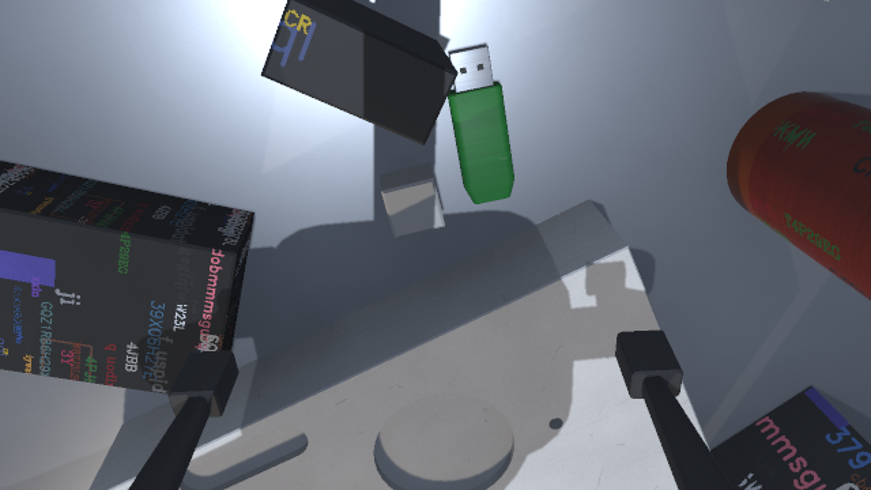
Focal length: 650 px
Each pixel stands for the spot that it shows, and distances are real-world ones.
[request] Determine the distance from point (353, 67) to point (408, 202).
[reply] 6 centimetres.
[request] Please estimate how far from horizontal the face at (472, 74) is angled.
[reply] 0 deg.
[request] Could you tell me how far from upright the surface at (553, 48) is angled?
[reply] 90 deg.
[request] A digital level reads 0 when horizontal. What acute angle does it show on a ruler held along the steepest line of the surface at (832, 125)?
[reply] 90 deg.
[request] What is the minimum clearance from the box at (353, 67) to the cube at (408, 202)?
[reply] 2 centimetres.
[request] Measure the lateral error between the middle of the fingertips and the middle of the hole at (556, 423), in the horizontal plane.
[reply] 7 centimetres.
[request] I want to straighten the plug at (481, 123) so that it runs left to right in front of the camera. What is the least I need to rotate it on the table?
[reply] 79 deg.
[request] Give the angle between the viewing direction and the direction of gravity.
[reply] 26 deg.
